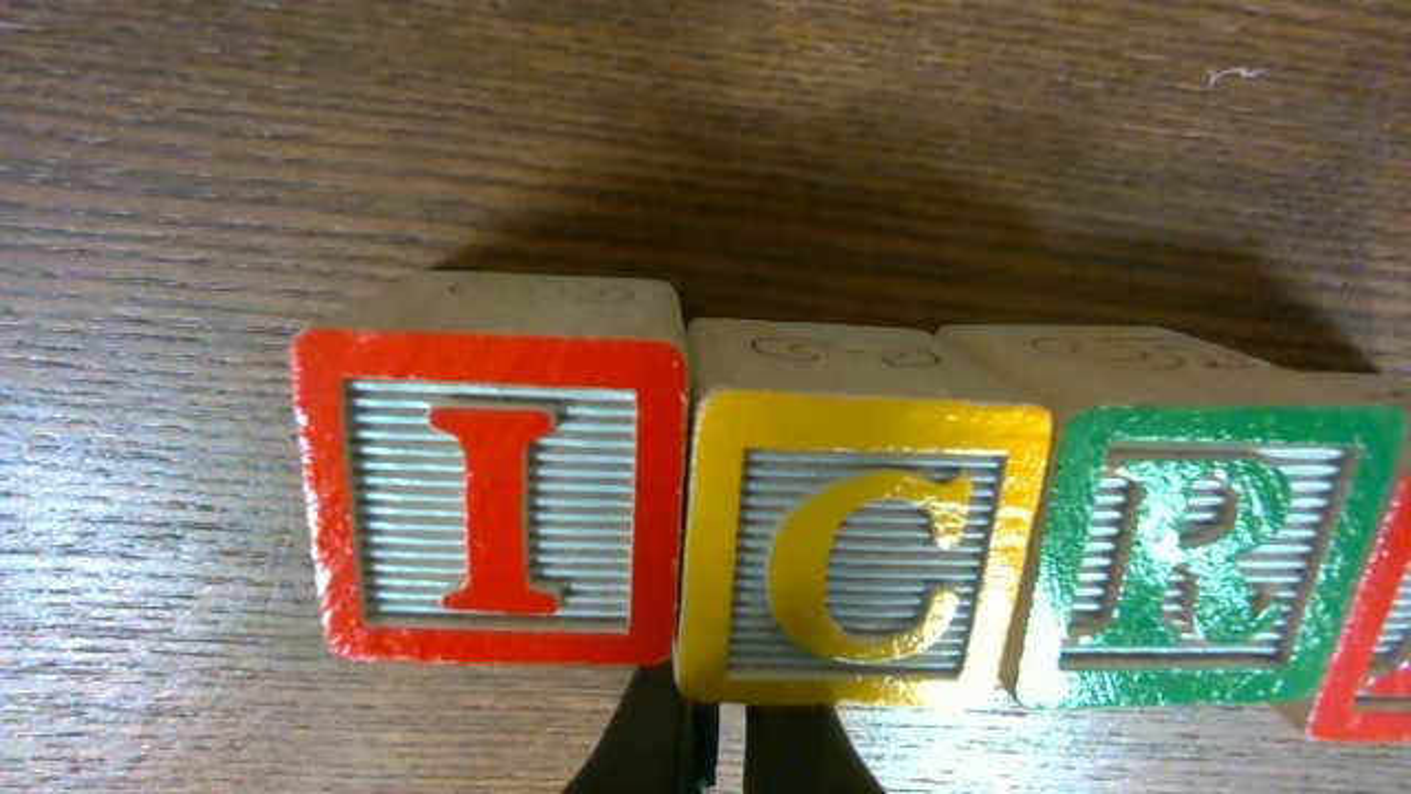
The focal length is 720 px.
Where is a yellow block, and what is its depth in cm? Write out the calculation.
Position in the image: (746, 420)
Endpoints: (687, 541), (1022, 564)
Apparent span = √((1022 − 687)² + (564 − 541)²) = 336 px
Physical span ≈ 2.9 cm
Depth = focal length × physical span / apparent span = 720 × 2.9 / 336 = 6.2 cm
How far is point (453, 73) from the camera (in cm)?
7.7
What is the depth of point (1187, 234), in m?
0.086
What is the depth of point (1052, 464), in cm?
6.0
